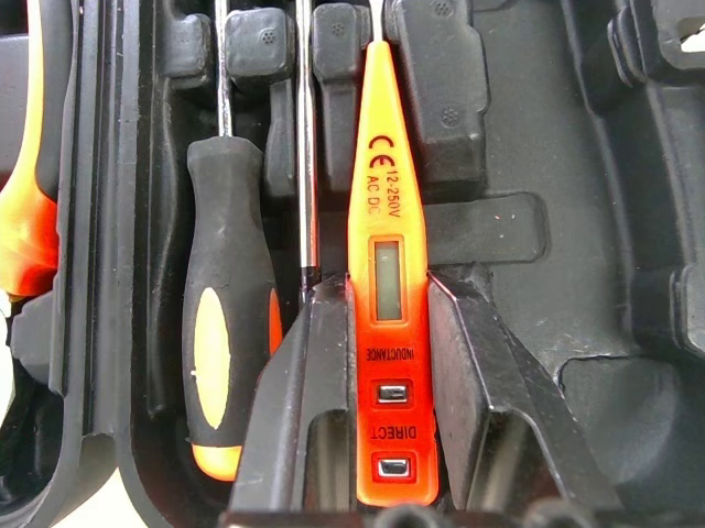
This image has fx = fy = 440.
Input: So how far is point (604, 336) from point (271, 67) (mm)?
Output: Approximately 110 mm
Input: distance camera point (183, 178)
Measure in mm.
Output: Approximately 111 mm
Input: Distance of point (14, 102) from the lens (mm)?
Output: Approximately 118 mm
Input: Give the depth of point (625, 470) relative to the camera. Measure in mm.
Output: Approximately 104 mm
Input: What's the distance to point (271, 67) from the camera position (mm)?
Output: Approximately 110 mm
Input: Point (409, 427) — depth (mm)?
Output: Approximately 89 mm
